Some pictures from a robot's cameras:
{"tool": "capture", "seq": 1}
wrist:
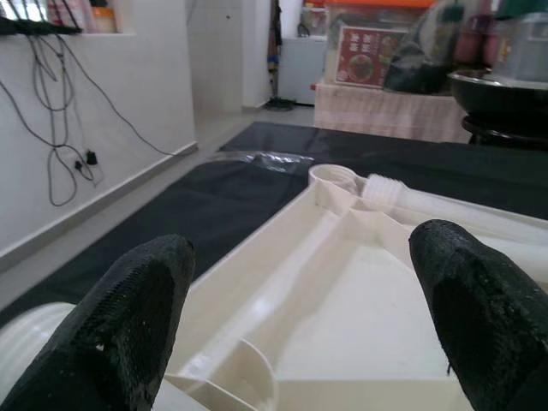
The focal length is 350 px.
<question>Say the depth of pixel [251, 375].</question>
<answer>18.7 cm</answer>
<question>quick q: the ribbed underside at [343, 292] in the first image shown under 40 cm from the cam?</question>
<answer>yes</answer>
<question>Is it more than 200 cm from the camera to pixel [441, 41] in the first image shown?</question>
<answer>no</answer>
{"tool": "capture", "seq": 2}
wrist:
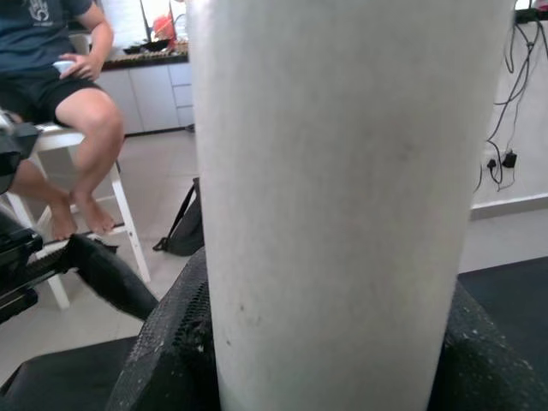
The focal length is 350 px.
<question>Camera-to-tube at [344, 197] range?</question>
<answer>4.7 cm</answer>
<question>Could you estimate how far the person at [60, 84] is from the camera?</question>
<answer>112.1 cm</answer>
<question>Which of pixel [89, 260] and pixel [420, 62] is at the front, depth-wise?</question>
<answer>pixel [420, 62]</answer>
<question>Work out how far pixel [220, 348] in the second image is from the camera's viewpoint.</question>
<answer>5.9 cm</answer>
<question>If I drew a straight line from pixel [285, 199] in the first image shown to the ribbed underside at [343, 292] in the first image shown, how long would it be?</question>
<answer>15.5 cm</answer>
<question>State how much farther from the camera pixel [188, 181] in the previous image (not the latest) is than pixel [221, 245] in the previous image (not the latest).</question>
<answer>12.3 cm</answer>
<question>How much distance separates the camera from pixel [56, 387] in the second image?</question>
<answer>18.7 cm</answer>
